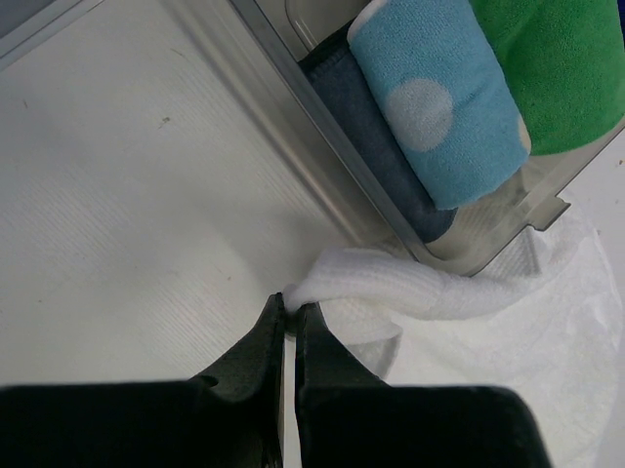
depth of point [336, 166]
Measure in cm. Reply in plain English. The distance between the lens and point [336, 166] is 32.6cm.
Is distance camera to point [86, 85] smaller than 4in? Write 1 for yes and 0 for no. 0
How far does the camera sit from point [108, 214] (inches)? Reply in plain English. The estimated depth of point [108, 214] from the camera is 10.8in.
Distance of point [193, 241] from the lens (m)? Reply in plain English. The camera sees point [193, 241] at a depth of 0.297m.
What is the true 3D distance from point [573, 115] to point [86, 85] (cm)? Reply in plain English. The straight-line distance between point [573, 115] and point [86, 85] is 33.8cm.
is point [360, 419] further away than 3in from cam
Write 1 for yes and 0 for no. 0
